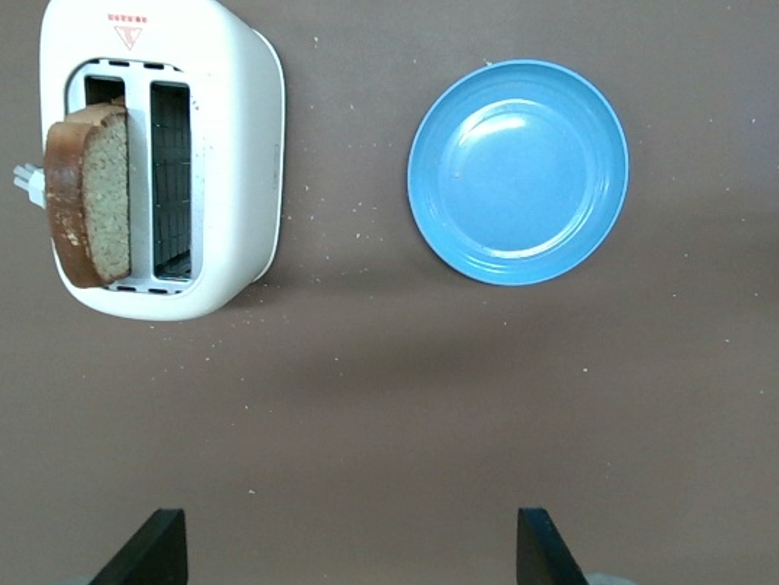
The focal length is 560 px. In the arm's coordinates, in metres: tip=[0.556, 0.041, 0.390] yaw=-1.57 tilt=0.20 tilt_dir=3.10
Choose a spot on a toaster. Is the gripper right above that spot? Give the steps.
Toaster: at (199, 80)
Spot straight below the gripper: (381, 254)
Error right in the image ≈ -0.109 m
Error up in the image ≈ 0.145 m
Image right, in the arm's axes = (cos(yaw), sin(yaw)) = (cos(-1.57), sin(-1.57)) = (0.001, -1.000)
Image up, in the arm's axes = (-sin(yaw), cos(yaw)) = (1.000, 0.001)
Move = error right * image right + error up * image up = -0.109 * (0.001, -1.000) + 0.145 * (1.000, 0.001) = (0.145, 0.109) m
Target = tip + move = (0.556, 0.041) + (0.145, 0.109) = (0.701, 0.150) m
Length of the move = sqrt(0.145^2 + 0.109^2) = 0.181 m
Lined up (within 0.02 m)? 0.181 >= 0.02, so no
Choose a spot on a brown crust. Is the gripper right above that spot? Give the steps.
Brown crust: at (70, 135)
Spot straight below the gripper: (381, 254)
Error right in the image ≈ -0.164 m
Error up in the image ≈ 0.112 m
Image right, in the arm's axes = (cos(yaw), sin(yaw)) = (cos(-1.57), sin(-1.57)) = (0.001, -1.000)
Image up, in the arm's axes = (-sin(yaw), cos(yaw)) = (1.000, 0.001)
Move = error right * image right + error up * image up = -0.164 * (0.001, -1.000) + 0.112 * (1.000, 0.001) = (0.112, 0.164) m
Target = tip + move = (0.556, 0.041) + (0.112, 0.164) = (0.668, 0.205) m
Length of the move = sqrt(0.112^2 + 0.164^2) = 0.199 m
Lined up (within 0.02 m)? 0.199 >= 0.02, so no
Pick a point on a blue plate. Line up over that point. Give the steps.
Blue plate: at (518, 170)
Spot straight below the gripper: (381, 254)
Error right in the image ≈ 0.128 m
Error up in the image ≈ 0.078 m
Image right, in the arm's axes = (cos(yaw), sin(yaw)) = (cos(-1.57), sin(-1.57)) = (0.001, -1.000)
Image up, in the arm's axes = (-sin(yaw), cos(yaw)) = (1.000, 0.001)
Move = error right * image right + error up * image up = 0.128 * (0.001, -1.000) + 0.078 * (1.000, 0.001) = (0.078, -0.128) m
Target = tip + move = (0.556, 0.041) + (0.078, -0.128) = (0.634, -0.087) m
Length of the move = sqrt(0.078^2 + (-0.128)^2) = 0.150 m
Lined up to begin with (within 0.02 m)? 0.150 >= 0.02, so no
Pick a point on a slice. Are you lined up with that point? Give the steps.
Slice: at (86, 164)
Spot straight below the gripper: (381, 254)
Error right in the image ≈ -0.157 m
Error up in the image ≈ 0.097 m
Image right, in the arm's axes = (cos(yaw), sin(yaw)) = (cos(-1.57), sin(-1.57)) = (0.001, -1.000)
Image up, in the arm's axes = (-sin(yaw), cos(yaw)) = (1.000, 0.001)
Move = error right * image right + error up * image up = -0.157 * (0.001, -1.000) + 0.097 * (1.000, 0.001) = (0.097, 0.157) m
Target = tip + move = (0.556, 0.041) + (0.097, 0.157) = (0.653, 0.198) m
Length of the move = sqrt(0.097^2 + 0.157^2) = 0.185 m
Lined up (within 0.02 m)? 0.185 >= 0.02, so no
